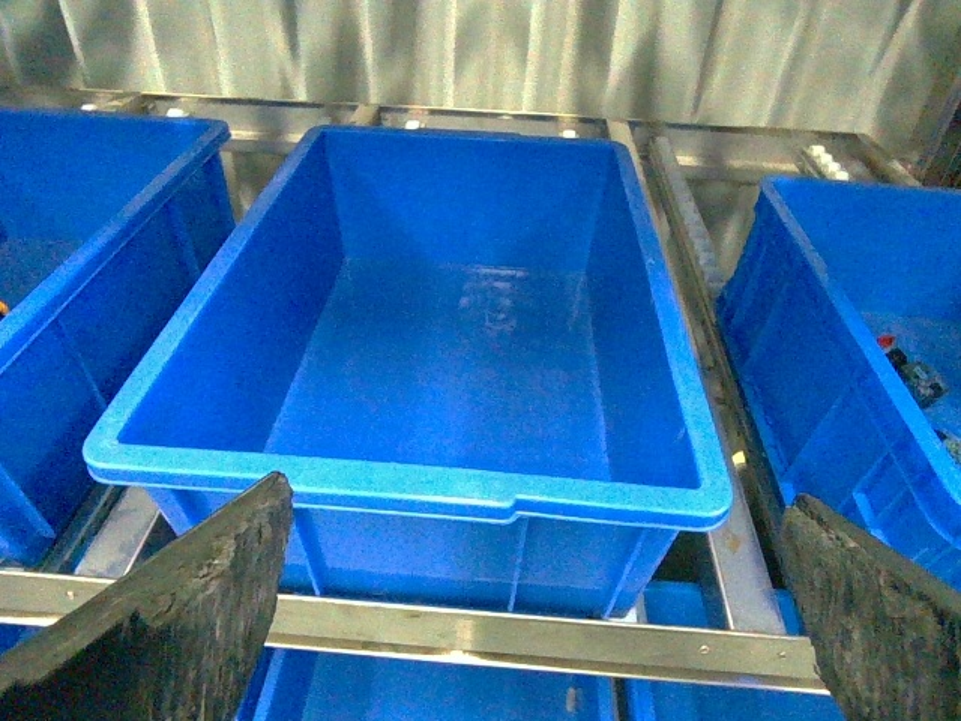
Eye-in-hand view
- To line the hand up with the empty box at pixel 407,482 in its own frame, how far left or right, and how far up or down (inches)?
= left: 1.8; down: 5.2
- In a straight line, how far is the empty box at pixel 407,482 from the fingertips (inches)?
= 8.3
